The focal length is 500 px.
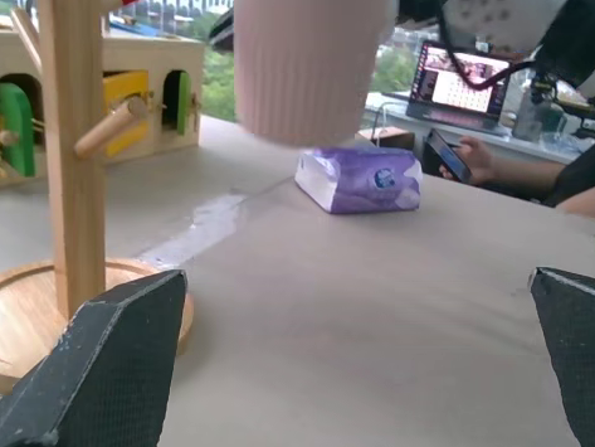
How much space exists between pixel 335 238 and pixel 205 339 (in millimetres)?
190

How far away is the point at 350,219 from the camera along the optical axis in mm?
493

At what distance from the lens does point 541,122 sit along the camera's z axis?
53.20 inches

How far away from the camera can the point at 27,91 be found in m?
0.407

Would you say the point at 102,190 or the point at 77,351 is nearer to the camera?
the point at 77,351

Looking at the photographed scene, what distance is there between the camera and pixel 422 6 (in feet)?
1.017

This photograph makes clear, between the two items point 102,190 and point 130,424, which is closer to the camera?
point 130,424

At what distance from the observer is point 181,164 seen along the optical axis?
57.3 centimetres

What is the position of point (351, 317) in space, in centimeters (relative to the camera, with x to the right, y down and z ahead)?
(3.6, 6.3, 32.6)

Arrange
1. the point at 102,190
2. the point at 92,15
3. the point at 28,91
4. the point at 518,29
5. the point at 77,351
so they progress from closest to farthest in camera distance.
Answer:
the point at 77,351, the point at 92,15, the point at 102,190, the point at 518,29, the point at 28,91

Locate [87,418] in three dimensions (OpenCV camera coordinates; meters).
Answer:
(-0.026, 0.024, 0.060)

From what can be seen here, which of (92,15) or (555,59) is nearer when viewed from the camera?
(92,15)

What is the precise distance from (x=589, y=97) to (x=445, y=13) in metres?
0.101

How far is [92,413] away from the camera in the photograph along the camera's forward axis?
62 mm

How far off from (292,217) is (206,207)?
0.081 m

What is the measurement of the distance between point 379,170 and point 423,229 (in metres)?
0.074

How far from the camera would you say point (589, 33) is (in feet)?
0.923

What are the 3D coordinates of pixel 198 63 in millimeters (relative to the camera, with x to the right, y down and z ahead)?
(-114, -184, 588)

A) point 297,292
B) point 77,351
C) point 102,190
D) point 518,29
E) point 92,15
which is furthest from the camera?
point 297,292

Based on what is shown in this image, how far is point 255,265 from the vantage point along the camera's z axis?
379mm

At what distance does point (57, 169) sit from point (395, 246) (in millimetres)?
301

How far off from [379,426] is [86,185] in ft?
0.590

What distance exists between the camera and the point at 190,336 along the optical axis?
0.286 metres
